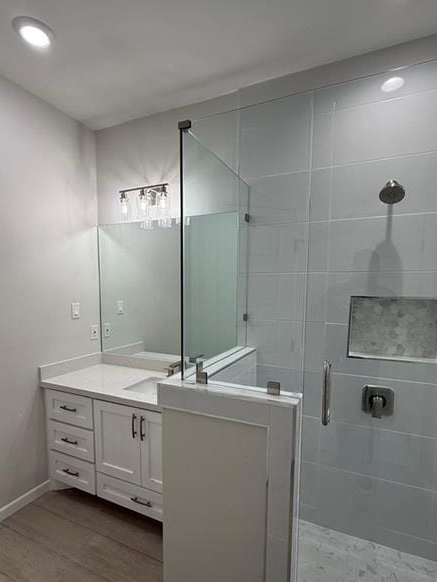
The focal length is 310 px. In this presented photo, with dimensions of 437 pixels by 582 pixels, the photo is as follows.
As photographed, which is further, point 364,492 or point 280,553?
point 364,492

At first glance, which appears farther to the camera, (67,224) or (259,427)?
(67,224)

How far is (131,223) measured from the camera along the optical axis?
2462mm

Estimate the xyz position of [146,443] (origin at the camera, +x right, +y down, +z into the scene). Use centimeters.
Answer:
(-40, 86, 168)

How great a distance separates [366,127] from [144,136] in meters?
1.49

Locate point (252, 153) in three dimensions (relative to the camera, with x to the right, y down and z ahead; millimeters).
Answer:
(209, -836, 2033)

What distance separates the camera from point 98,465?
6.06ft

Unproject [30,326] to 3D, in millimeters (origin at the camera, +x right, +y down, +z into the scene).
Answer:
(-1221, 240, 2021)

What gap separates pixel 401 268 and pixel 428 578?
156cm

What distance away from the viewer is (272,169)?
78.0 inches

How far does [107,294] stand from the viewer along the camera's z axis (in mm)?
2535

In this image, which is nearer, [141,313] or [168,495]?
[168,495]

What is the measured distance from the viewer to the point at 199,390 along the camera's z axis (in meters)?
1.17

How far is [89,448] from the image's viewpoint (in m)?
1.89

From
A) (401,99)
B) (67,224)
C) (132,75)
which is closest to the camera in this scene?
(401,99)

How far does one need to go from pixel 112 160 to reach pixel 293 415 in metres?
2.31

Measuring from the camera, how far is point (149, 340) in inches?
94.7

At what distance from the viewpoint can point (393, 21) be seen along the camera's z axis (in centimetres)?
156

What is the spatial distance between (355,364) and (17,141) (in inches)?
94.3

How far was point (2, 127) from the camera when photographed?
1.91m

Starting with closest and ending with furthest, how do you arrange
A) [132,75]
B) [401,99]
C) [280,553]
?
[280,553]
[401,99]
[132,75]

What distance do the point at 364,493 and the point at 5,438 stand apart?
2.15 meters

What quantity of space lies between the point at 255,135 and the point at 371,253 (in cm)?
100
